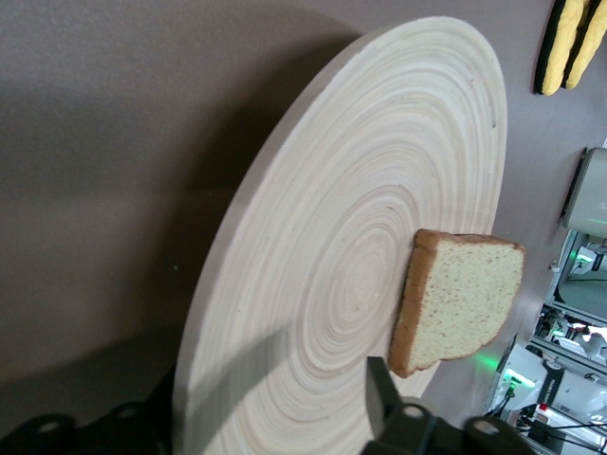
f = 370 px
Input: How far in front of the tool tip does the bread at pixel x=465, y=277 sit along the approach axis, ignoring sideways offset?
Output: 4.8 inches
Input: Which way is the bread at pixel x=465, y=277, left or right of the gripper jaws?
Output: right
